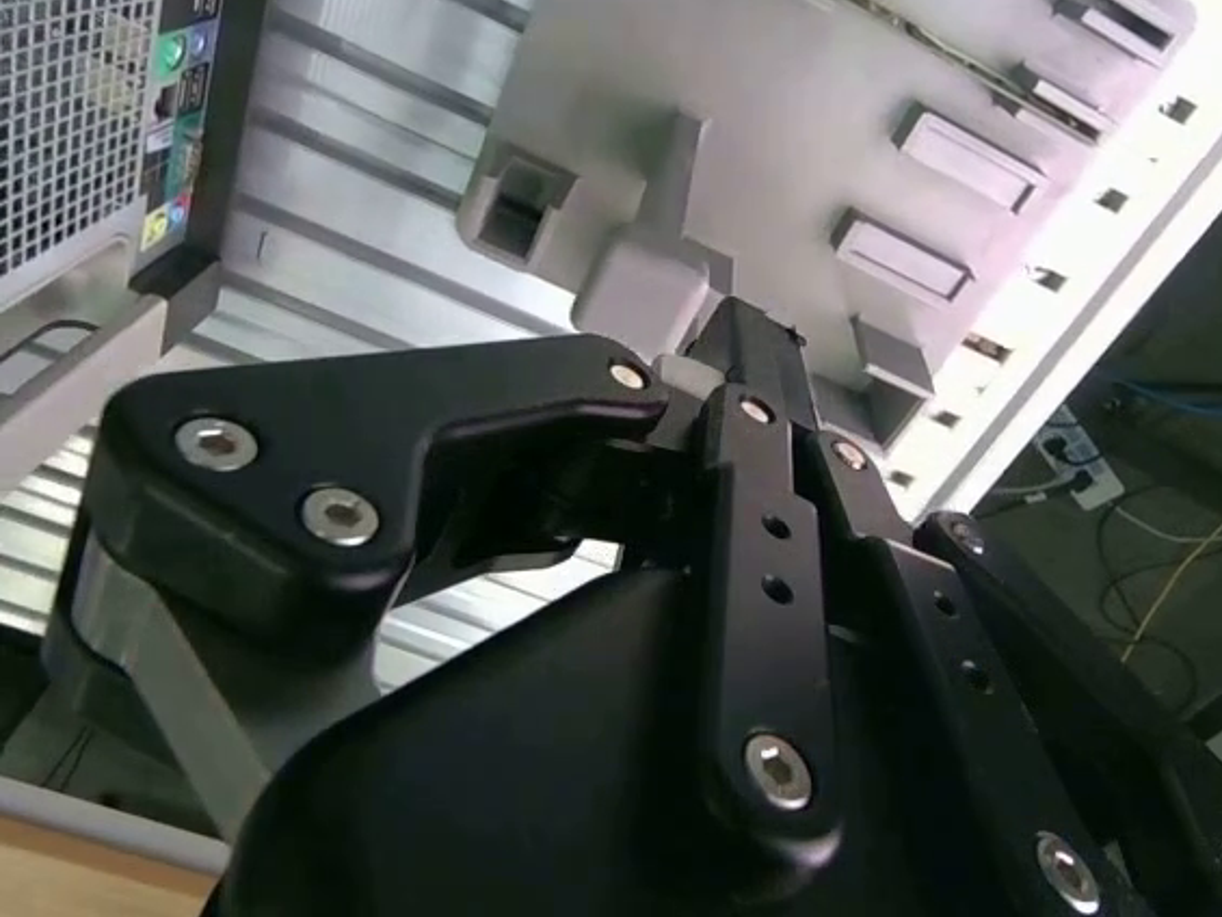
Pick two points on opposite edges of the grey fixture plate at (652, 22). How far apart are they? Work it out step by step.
Physical size ≈ 21.6 cm
Edge pixels: (538, 0), (1071, 185)
Apparent size = √((1071 − 538)² + (185 − 0)²) = 564 px
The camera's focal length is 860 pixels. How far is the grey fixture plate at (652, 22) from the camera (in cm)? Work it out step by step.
Distance = focal length × physical size ÷ apparent size = 860 × 21.6 ÷ 564 = 32.9 cm
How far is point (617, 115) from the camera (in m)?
0.331
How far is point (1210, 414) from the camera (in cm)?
128.7
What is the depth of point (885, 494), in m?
0.124
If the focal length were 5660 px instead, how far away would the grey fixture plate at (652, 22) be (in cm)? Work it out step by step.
Distance = focal length × physical size ÷ apparent size = 5660 × 21.6 ÷ 564 = 216.8 cm
